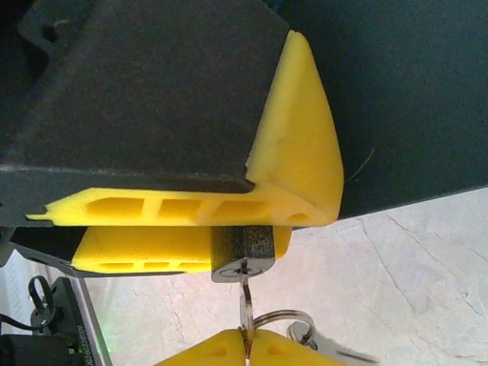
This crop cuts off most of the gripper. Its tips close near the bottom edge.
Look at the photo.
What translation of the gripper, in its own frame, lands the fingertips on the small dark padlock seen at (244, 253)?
0.1 cm to the left / 2.6 cm up / 0.5 cm forward.
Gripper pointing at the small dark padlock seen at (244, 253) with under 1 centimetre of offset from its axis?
No.
